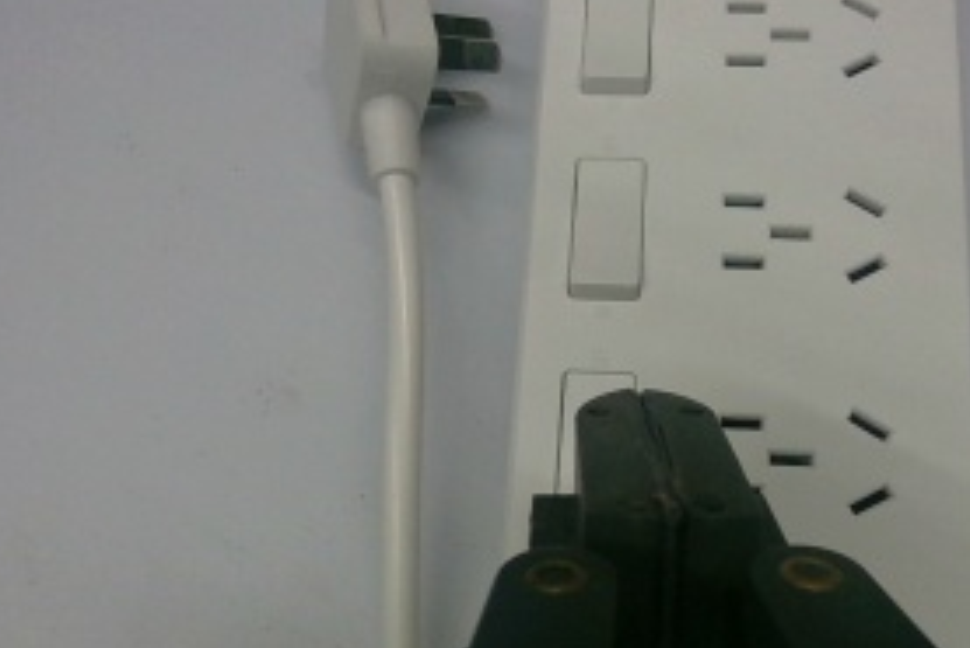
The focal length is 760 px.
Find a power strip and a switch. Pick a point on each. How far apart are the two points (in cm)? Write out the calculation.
Power strip: at (751, 278), depth ≈ 14.4 cm
Switch: at (607, 225), depth ≈ 14.7 cm
Difference across the image ≈ 2.9 cm
Depth difference = 14.7 - 14.4 = 0.3 cm
Total distance = √(difference across the image² + depth difference²) = √(2.9² + 0.3²) = 2.9 cm
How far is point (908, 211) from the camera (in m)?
0.14
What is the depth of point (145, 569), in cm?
16.5
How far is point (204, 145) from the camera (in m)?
0.19
